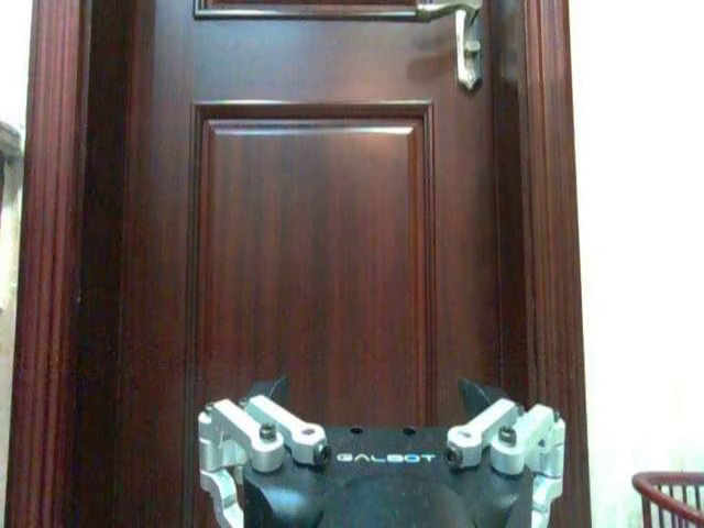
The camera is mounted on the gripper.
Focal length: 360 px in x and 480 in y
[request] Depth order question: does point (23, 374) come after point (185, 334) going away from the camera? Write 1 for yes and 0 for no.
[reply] 0
